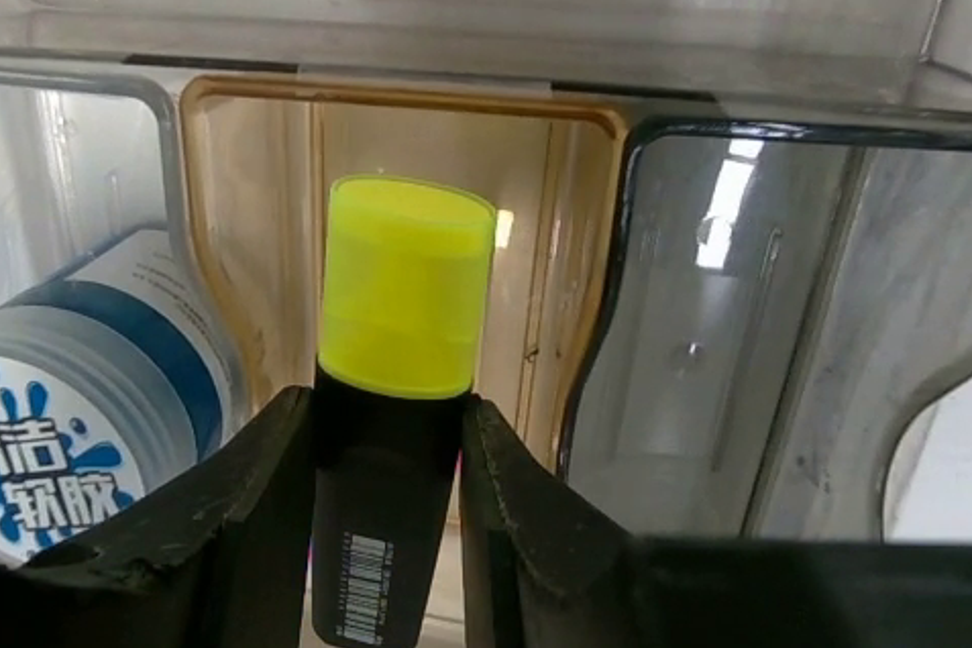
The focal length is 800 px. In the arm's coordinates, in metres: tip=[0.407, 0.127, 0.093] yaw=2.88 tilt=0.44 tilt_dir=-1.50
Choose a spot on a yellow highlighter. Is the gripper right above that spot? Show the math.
Yellow highlighter: pixel (410, 245)
Going straight down, the gripper lands at: (389, 414)
Error right in the picture ≈ 0.005 m
Error up in the picture ≈ 0.038 m
Picture right, in the arm's axes = (cos(yaw), sin(yaw)) = (cos(2.88), sin(2.88)) = (-0.966, 0.259)
Picture up, in the arm's axes = (-sin(yaw), cos(yaw)) = (-0.259, -0.966)
Move = error right × picture right + error up × picture up = 0.005 × (-0.966, 0.259) + 0.038 × (-0.259, -0.966) = (-0.015, -0.035) m
Goal = tip + move = (0.407, 0.127) + (-0.015, -0.035) = (0.392, 0.092) m
Length of the move = √((-0.015)² + (-0.035)²) = 0.038 m
Lined up (within 0.02 m)? 0.038 ≥ 0.02, so no
